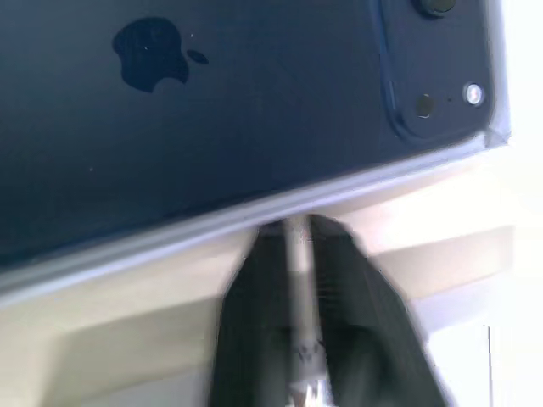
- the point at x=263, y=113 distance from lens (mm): 84
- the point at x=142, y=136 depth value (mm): 77
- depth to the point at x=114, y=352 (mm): 97
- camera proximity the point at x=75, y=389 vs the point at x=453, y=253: point at x=75, y=389
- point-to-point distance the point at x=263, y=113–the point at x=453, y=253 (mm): 100
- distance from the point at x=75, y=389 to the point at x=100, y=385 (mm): 7
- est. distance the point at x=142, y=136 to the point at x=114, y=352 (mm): 64
